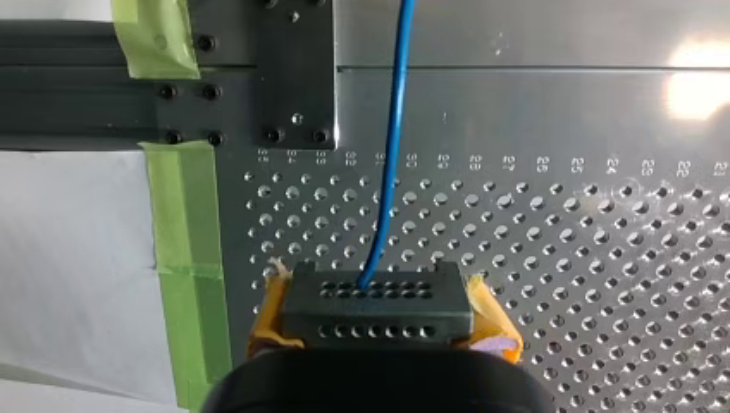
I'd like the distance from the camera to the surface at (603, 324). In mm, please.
roughly 343 millimetres
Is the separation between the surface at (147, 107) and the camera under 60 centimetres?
yes
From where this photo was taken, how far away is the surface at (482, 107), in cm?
roughly 31.5 centimetres
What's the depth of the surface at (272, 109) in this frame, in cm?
roughly 33.4 centimetres
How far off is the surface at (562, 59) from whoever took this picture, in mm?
roughly 300 millimetres
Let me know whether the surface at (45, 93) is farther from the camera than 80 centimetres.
no
